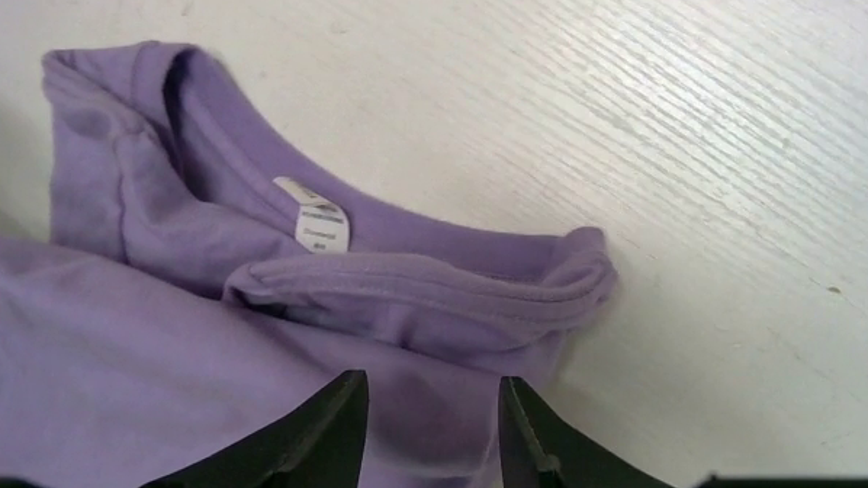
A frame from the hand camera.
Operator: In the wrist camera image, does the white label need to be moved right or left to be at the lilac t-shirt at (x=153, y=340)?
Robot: Left
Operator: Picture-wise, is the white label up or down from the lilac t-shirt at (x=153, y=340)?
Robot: Up
